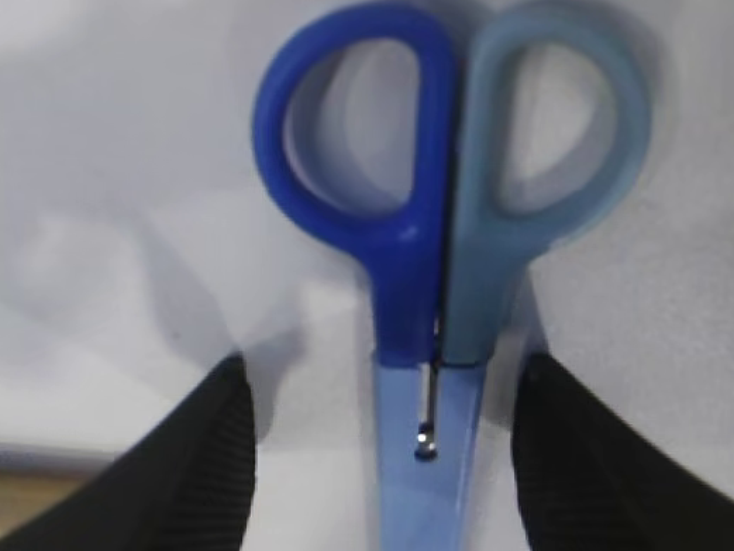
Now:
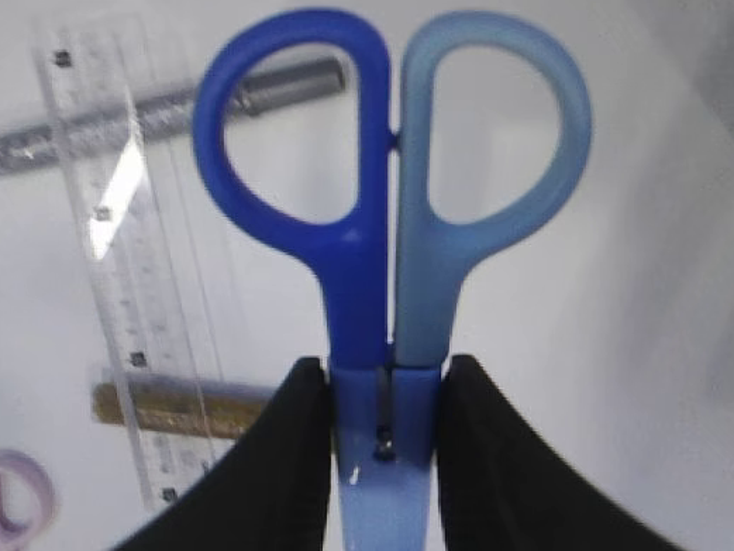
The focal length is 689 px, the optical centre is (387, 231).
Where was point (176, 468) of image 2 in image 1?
out of view
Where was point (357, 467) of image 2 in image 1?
moved
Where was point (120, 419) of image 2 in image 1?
out of view
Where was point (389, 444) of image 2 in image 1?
moved
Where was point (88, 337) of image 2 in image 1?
out of view
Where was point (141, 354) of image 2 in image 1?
out of view
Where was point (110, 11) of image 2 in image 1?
out of view
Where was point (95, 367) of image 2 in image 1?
out of view
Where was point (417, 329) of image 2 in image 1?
moved
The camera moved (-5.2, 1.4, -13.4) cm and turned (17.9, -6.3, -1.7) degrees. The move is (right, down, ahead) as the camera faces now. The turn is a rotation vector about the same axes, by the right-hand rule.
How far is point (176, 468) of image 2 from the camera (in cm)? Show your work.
Match in image 1: out of view, so can't triangulate
Depth by eye ≈ 26.4 cm
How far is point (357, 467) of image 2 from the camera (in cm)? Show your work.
Match in image 1: it moved, so can't triangulate
Depth by eye ≈ 12.3 cm
